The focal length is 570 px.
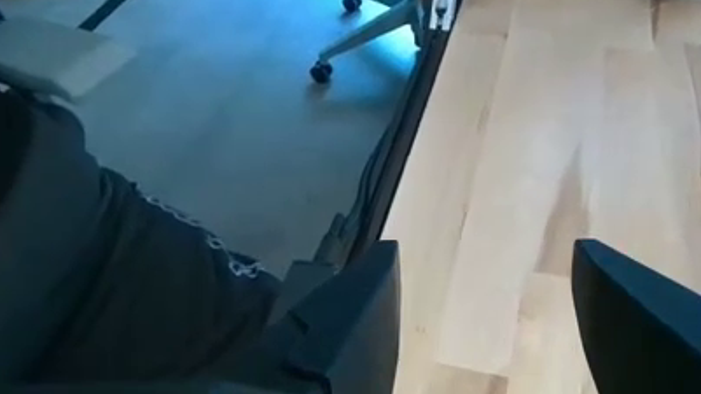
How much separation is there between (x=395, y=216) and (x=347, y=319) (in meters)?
0.316

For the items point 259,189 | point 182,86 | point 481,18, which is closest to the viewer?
point 481,18

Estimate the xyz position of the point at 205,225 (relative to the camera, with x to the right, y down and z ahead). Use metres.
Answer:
(-0.350, 0.066, 1.487)

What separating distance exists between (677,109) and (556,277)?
19.4 centimetres

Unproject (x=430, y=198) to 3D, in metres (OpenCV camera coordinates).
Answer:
(0.057, 0.001, 0.393)

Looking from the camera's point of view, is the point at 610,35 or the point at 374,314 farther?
the point at 610,35

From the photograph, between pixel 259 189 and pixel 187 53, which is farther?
pixel 187 53

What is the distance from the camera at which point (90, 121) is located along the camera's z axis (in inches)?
71.20

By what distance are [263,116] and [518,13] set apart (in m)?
1.274

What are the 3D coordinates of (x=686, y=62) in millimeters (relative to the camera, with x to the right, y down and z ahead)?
(292, -117, 449)

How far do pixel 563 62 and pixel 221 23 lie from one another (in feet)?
5.920

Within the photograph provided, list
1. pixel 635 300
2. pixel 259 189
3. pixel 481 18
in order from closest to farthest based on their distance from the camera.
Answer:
1. pixel 635 300
2. pixel 481 18
3. pixel 259 189

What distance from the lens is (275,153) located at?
1.622m

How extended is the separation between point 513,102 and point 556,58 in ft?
0.239

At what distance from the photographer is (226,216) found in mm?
1500

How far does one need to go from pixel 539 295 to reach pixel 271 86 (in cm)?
157.5

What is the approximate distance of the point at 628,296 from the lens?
0.076m

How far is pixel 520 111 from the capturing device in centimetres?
43.7

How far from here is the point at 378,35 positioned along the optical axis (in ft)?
5.692

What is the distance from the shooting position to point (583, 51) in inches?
18.66

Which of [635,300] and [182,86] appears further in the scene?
[182,86]

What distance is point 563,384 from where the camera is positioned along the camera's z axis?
299mm

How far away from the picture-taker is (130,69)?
1.961m
